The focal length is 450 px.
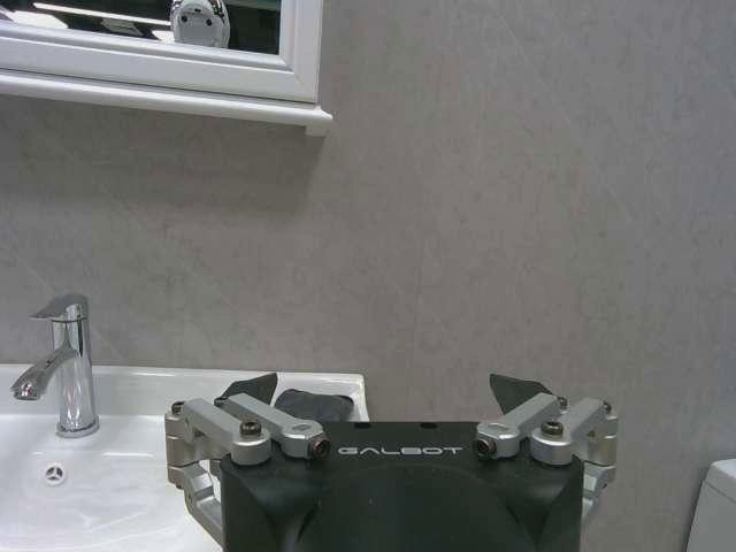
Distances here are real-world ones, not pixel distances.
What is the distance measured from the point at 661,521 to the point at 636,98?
0.762 metres

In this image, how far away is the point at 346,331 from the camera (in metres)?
0.696

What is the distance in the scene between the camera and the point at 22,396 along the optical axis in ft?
1.554

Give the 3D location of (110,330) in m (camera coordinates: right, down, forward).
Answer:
(-0.363, 0.075, 0.647)

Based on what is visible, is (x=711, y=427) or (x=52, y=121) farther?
(x=711, y=427)

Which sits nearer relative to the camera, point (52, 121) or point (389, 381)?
point (52, 121)

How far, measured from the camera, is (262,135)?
0.621 m

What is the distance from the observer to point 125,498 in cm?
55.7

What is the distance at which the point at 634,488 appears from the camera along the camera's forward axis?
2.666ft

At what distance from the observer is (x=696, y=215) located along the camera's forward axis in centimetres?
71.2

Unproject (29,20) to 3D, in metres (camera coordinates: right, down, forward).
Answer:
(-0.382, -0.299, 0.514)

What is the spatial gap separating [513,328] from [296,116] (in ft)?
1.527

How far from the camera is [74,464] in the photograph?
0.559 metres

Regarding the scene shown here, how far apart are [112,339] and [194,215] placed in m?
0.220

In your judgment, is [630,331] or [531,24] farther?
[630,331]

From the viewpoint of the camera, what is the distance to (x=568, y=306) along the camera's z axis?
724 millimetres

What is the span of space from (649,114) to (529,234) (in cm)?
25.2

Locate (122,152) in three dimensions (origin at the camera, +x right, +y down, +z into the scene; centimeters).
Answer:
(-32.2, -17.1, 60.2)

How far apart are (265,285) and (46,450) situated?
344mm

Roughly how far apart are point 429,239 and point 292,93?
28.8 centimetres

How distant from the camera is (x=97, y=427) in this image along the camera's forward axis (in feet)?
1.989
